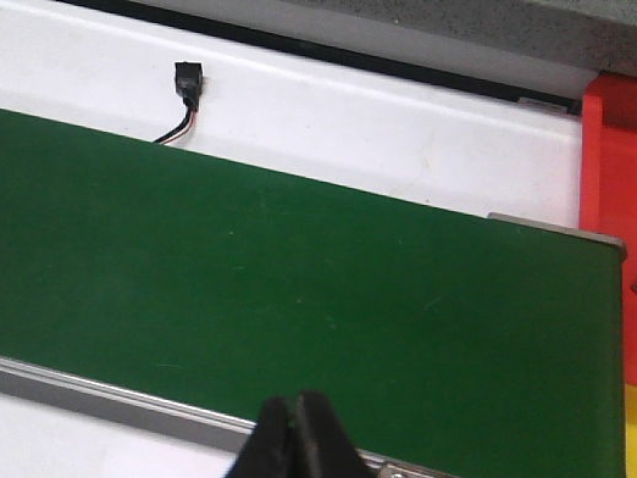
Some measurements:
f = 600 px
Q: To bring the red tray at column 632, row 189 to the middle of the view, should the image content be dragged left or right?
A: left
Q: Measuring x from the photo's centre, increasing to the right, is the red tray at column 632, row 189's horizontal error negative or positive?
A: positive
